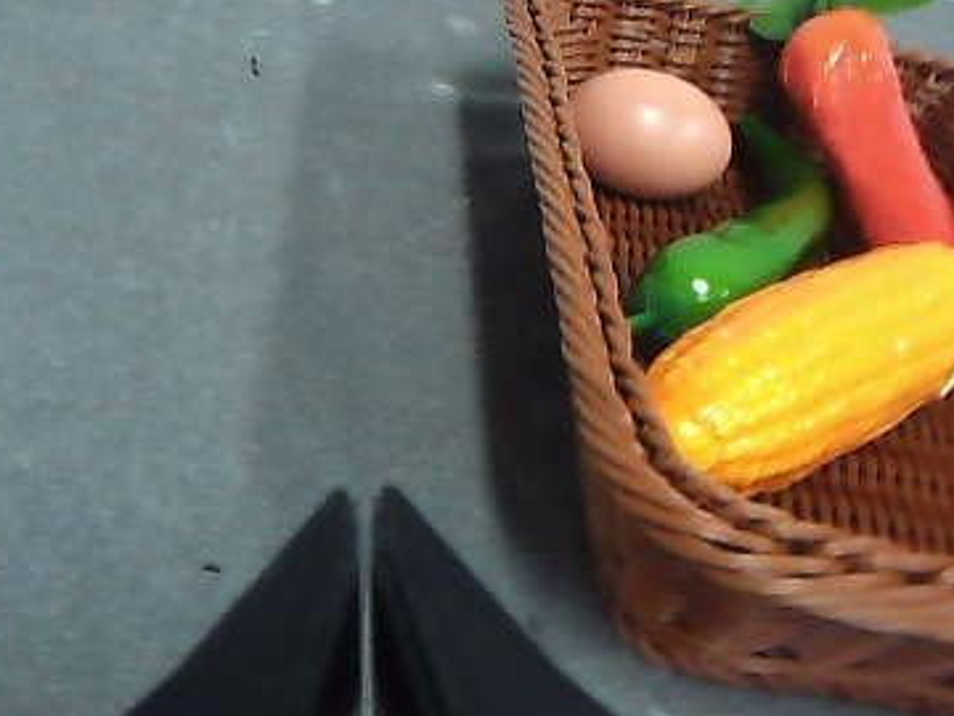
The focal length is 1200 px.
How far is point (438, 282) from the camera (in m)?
0.38
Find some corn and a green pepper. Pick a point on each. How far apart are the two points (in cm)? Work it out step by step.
Corn: at (828, 356), depth ~ 29.6 cm
Green pepper: at (708, 269), depth ~ 34.1 cm
Gap across the image ~ 2.6 cm
Depth gap = 34.1 - 29.6 = 4.5 cm
Total distance = sqrt(gap across the image**2 + depth gap**2) = sqrt(2.6**2 + 4.5**2) = 5.2 cm
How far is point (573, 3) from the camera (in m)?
0.46
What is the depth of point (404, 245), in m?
0.40
